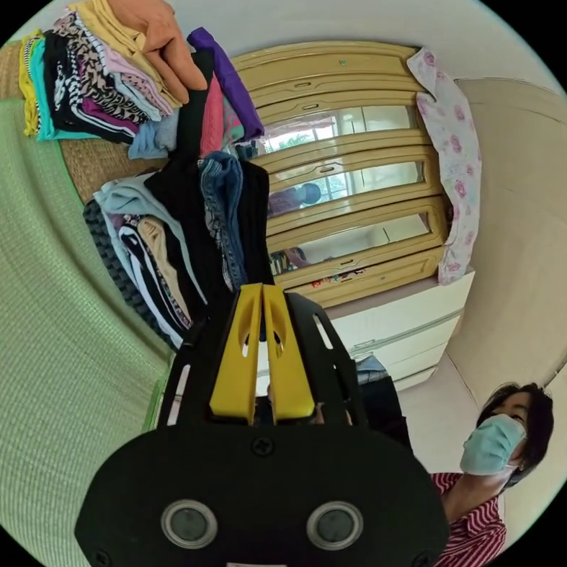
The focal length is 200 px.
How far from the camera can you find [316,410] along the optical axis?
0.203 feet

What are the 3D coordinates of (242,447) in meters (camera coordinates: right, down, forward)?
(-0.010, 0.044, 0.043)

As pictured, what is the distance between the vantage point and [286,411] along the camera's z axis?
0.06 metres

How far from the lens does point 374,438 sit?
0.05 meters

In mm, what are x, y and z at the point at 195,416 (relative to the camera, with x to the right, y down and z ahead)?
(-28, 44, 54)

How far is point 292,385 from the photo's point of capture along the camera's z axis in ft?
0.22

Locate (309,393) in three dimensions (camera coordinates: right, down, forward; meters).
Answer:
(0.010, 0.039, 0.066)

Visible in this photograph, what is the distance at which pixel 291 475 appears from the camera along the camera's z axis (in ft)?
0.12

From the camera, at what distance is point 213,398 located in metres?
0.06

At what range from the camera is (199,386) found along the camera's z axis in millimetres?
63

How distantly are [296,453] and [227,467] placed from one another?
0.02 metres

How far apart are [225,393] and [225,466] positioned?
27mm

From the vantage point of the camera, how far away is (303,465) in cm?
4.0

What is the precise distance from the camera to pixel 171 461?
0.116 feet
